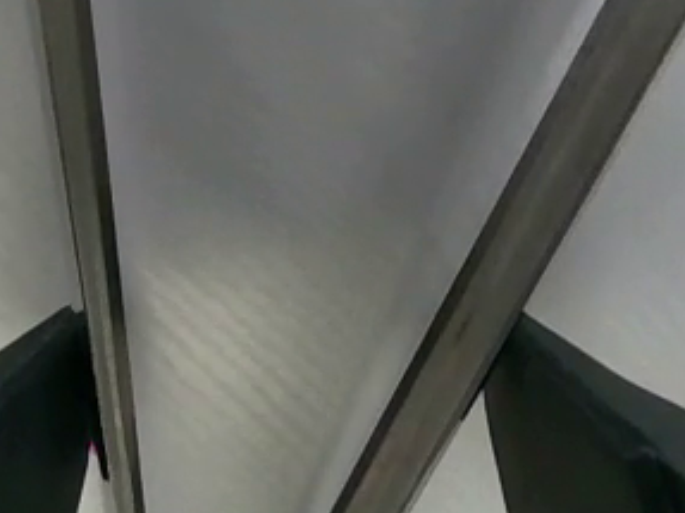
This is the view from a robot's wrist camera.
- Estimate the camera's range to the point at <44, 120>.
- ~13.2 cm
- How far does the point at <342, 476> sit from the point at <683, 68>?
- ~8.9 cm
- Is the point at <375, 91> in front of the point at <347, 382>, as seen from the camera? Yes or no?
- Yes
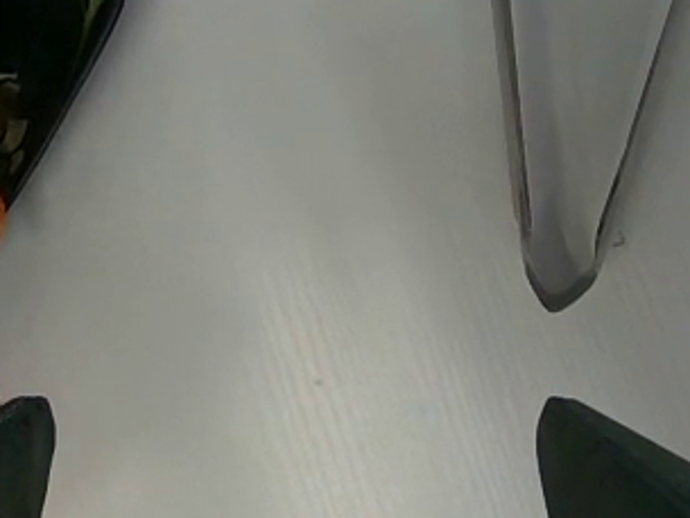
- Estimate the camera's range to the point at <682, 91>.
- ~28.1 cm
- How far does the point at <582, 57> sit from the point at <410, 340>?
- ~11.1 cm
